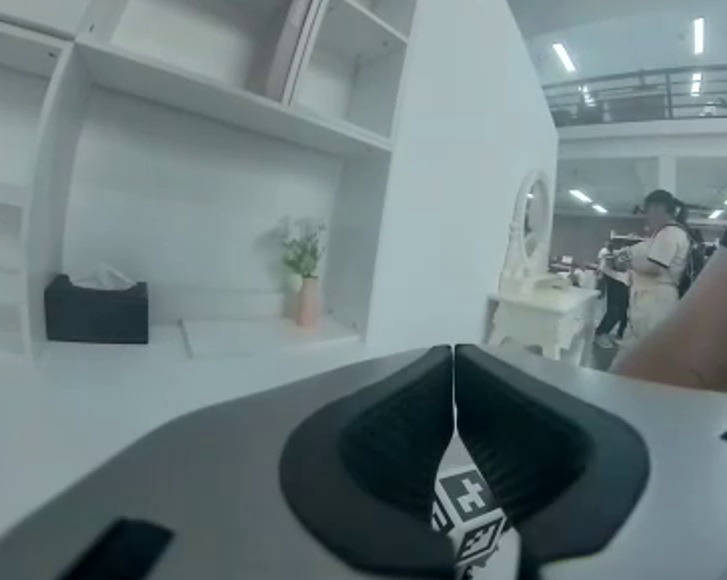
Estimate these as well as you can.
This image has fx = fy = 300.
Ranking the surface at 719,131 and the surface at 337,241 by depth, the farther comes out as the surface at 719,131.
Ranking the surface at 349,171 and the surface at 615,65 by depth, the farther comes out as the surface at 615,65.
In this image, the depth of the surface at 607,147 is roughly 2.80 m.
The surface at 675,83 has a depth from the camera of 2.06 m.
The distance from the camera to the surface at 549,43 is 2.90 m.
